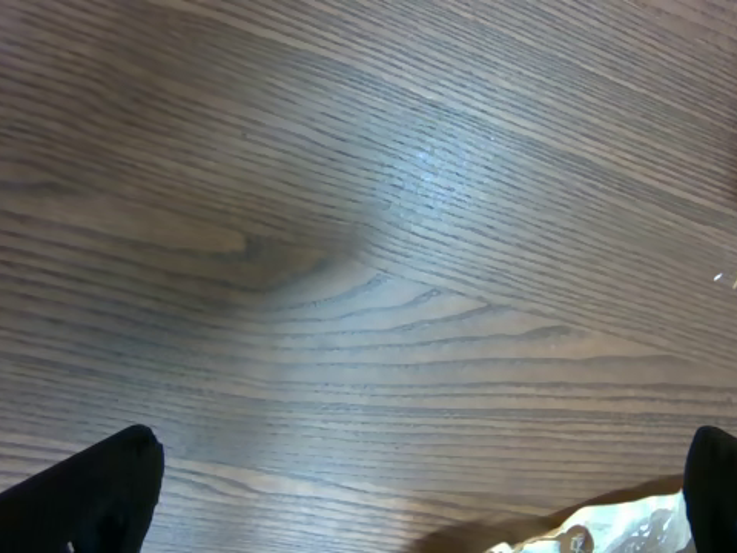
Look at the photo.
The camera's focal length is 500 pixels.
If I'm looking through this camera, how far away is the pouch in cm? Digits only. Answer: 32.5
